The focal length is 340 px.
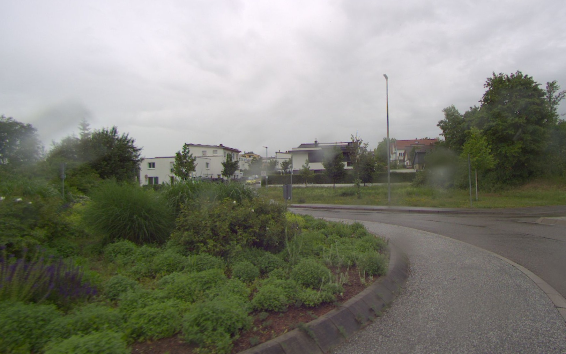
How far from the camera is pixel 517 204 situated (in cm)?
2059

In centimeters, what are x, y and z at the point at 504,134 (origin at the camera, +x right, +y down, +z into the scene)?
(1985, -362, 2943)

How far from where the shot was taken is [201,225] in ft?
17.4

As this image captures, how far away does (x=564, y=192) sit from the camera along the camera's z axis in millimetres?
24255

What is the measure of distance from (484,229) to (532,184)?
75.7 feet

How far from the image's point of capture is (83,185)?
31030mm

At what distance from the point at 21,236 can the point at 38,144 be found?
4139 cm

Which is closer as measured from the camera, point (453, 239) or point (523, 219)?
point (453, 239)

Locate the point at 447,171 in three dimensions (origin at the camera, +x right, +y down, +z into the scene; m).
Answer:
(21.10, -0.66, 42.61)

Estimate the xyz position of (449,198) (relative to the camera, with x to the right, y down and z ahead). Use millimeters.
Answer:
(11630, 1466, 23234)

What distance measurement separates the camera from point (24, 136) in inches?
1503

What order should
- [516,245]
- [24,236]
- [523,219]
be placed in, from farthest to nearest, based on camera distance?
[523,219]
[516,245]
[24,236]

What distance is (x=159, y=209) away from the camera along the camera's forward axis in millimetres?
6599

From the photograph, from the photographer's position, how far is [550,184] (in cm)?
2696

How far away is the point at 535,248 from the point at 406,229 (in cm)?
323

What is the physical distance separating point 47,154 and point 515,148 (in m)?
45.6

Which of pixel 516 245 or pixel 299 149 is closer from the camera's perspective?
pixel 516 245

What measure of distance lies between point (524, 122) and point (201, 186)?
104 ft

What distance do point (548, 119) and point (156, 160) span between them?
2549 inches

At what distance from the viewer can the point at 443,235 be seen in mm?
9096

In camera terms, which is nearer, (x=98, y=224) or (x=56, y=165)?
(x=98, y=224)

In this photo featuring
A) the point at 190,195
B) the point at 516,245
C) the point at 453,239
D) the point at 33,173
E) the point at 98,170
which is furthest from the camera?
the point at 98,170

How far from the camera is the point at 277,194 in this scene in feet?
124
